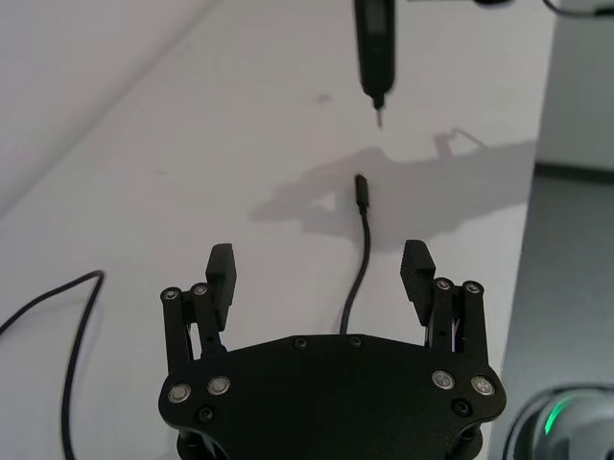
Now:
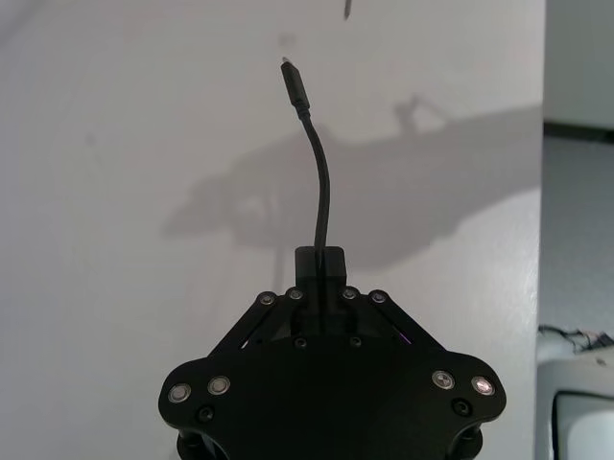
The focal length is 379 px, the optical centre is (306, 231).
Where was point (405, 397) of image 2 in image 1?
on the gripper
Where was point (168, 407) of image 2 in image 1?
on the gripper
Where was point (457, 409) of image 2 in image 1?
on the gripper
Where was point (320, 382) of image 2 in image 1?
on the gripper
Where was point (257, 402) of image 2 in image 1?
on the gripper
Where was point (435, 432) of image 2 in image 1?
on the gripper
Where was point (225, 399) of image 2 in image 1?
on the gripper
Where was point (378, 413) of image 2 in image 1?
on the gripper
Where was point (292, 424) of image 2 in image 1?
on the gripper
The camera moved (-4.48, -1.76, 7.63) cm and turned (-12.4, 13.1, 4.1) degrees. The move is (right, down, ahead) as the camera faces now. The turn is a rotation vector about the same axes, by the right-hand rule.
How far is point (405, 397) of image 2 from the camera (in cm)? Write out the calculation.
Match in image 1: it moves with the camera, so can't triangulate
Estimated depth: about 10.8 cm
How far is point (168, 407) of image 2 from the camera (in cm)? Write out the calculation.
Match in image 1: it moves with the camera, so can't triangulate
Estimated depth: about 10.7 cm
